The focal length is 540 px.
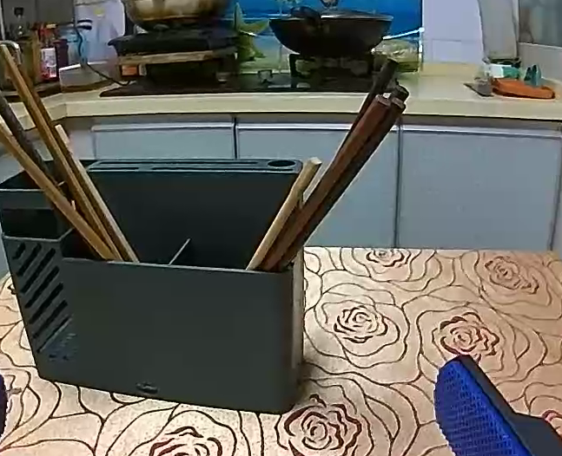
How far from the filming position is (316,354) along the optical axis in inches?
17.11

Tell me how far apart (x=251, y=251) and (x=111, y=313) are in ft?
0.35

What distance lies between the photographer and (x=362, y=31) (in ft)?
4.13

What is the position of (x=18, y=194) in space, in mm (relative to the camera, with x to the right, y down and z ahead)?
(-178, -23, 333)

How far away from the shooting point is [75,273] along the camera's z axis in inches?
13.61

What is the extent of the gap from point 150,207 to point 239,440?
0.17 m

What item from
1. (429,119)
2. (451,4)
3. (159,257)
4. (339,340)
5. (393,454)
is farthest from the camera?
(451,4)

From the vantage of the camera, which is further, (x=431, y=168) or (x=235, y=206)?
(x=431, y=168)

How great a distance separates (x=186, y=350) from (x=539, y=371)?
0.28 meters

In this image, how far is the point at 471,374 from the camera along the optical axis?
0.10 m

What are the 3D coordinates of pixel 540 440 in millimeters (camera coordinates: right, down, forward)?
(44, 35, 76)

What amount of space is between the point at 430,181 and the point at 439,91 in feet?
0.77

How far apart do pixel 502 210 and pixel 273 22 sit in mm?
737

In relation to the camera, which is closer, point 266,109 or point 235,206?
point 235,206

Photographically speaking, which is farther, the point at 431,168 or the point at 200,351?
the point at 431,168

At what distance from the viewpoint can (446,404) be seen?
0.346ft

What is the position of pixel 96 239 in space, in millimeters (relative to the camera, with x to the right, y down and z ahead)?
(-120, 8, 335)

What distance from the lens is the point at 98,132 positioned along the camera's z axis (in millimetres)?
1250

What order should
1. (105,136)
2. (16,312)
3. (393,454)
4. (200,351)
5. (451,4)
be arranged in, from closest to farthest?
(393,454), (200,351), (16,312), (105,136), (451,4)

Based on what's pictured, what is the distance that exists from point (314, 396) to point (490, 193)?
35.52 inches

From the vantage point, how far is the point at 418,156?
44.86 inches

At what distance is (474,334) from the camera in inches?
17.67

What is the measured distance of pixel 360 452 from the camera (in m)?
0.33
